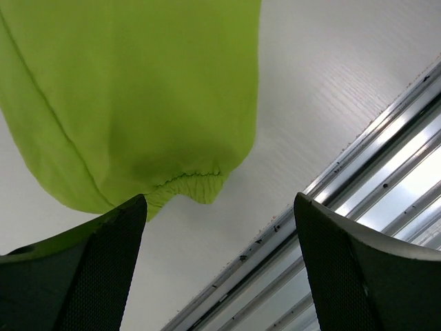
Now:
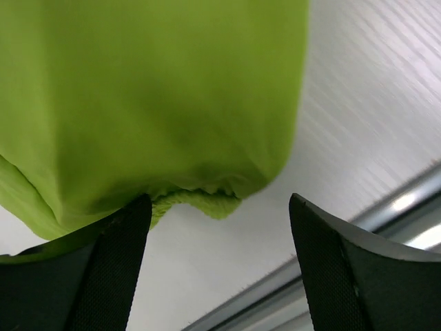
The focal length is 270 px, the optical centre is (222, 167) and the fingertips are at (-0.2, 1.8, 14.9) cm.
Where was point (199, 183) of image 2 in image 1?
[196, 166]
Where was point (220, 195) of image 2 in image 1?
[210, 176]
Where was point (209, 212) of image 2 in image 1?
[199, 198]
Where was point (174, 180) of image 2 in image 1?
[181, 162]
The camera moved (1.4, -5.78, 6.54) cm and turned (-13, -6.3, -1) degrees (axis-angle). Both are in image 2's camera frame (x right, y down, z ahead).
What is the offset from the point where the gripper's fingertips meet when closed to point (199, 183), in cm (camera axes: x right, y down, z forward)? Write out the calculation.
In image 1: (196, 166)
Lens distortion: small
Corrected for the turn = (196, 166) rotated by (13, 6.3, 1) degrees = (226, 103)
Parallax in y = 103 − 183 = -80 px
Pixels from centre = 103 − 167 = -64 px
Depth = (focal length × move down − pixels from centre × move ahead) / parallax = (270 × (-5.78) − (-64) × 6.54) / (-80) = (-1560.6 − (-418.56)) / (-80) = -1142.04 / (-80) = 14.3 cm
Right of the camera = (x − centre x) × depth / focal length = (199 − 222) × 14.3 / 270 = -1.2 cm
Down from the camera = (y − centre y) × depth / focal length = (183 − 167) × 14.3 / 270 = 0.8 cm
From the fingertips = (right, down, depth) − fingertips = (-1.2, 0.8, 14.3) − (-0.2, 1.8, 14.9) = (-1.0, -1.0, -0.6) cm
Would the fingertips close on that exact spot? maybe
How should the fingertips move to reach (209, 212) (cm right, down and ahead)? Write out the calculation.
In image 1: (199, 198)
Lens distortion: small
Corrected for the turn = (199, 198) rotated by (13, 6.3, 1) degrees = (229, 136)
Parallax in y = 136 − 212 = -76 px
Pixels from centre = 136 − 167 = -31 px
Depth = (focal length × move down − pixels from centre × move ahead) / parallax = (270 × (-5.78) − (-31) × 6.54) / (-76) = (-1560.6 − (-202.74)) / (-76) = -1357.86 / (-76) = 17.9 cm
Right of the camera = (x − centre x) × depth / focal length = (209 − 222) × 17.9 / 270 = -0.9 cm
Down from the camera = (y − centre y) × depth / focal length = (212 − 167) × 17.9 / 270 = 3.0 cm
From the fingertips = (right, down, depth) − fingertips = (-0.9, 3.0, 17.9) − (-0.2, 1.8, 14.9) = (-0.7, 1.2, 3.0) cm
Would the fingertips close on that exact spot? no
